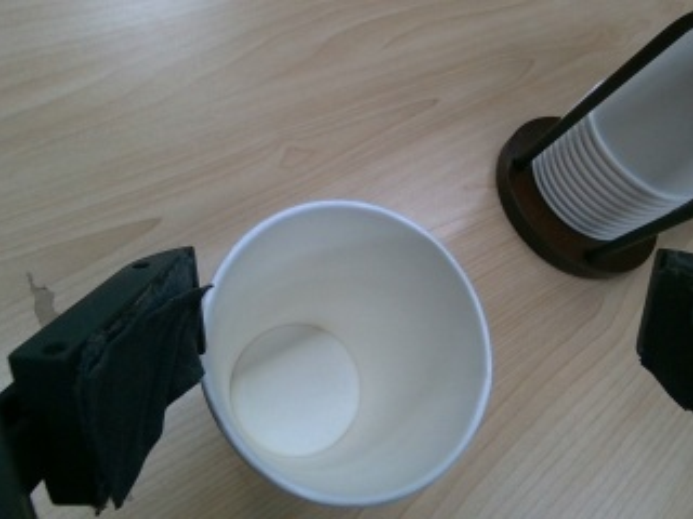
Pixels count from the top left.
- Does point (x=579, y=204) sit beyond the 600 mm mark from the camera? Write 1 for yes and 0 for no.
- 0
- Distance of point (x=124, y=180) from the lens? A rough figure will do. Tell me briefly.
- From the lens, point (x=124, y=180) is about 212 mm away.
- How far away does point (x=161, y=381) sit from the point where this was shot? A rough figure will do. Tell me briefly.
- The depth of point (x=161, y=381) is 77 mm.
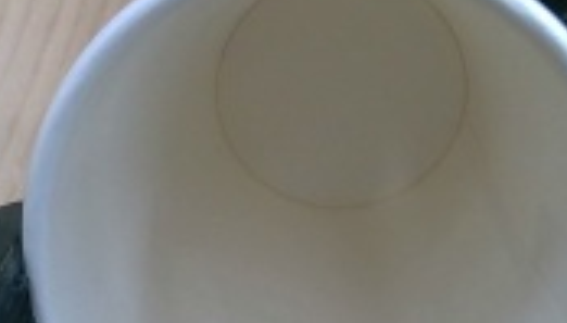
- Does point (x=516, y=246) sit beyond the 200 mm mark from the camera? Write 1 for yes and 0 for no.
- 0
- Distance of point (x=464, y=262) from the lens? A rough figure will do. Tell me briefly.
- From the lens, point (x=464, y=262) is about 106 mm away.
- How far away does point (x=268, y=285) sit from the point where this was shot? A rough figure will do. Tell me briefly.
- The depth of point (x=268, y=285) is 114 mm.
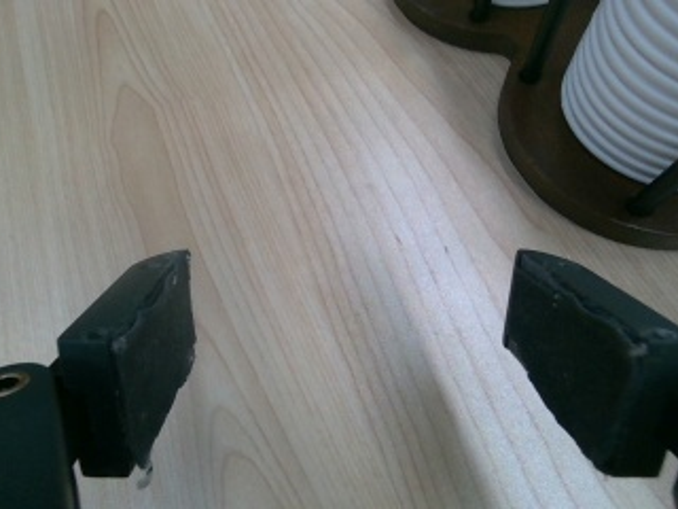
- Does point (x=399, y=266) sit beyond the 400 mm mark from the camera? Write 1 for yes and 0 for no.
- 0
- Distance of point (x=378, y=68) from the lens? A rough figure will do. Tell me briefly.
- From the lens, point (x=378, y=68) is about 205 mm away.
- How far away does point (x=566, y=124) sit from the point where this was shot? A rough figure will do. Tell me briefly.
- The depth of point (x=566, y=124) is 172 mm.
